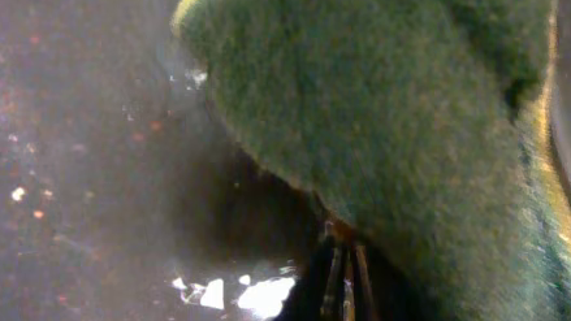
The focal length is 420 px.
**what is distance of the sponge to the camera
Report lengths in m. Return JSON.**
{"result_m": 0.086}

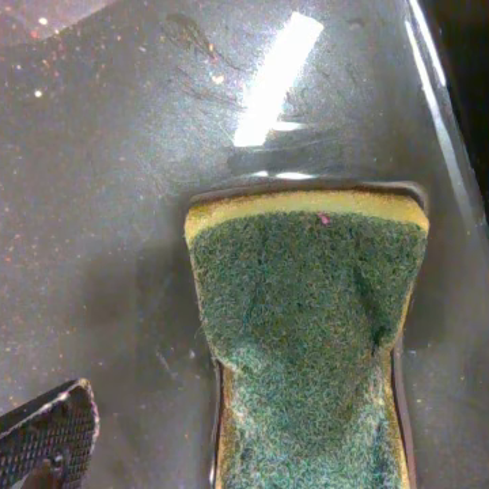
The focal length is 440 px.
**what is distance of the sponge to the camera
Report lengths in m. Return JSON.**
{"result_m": 0.097}

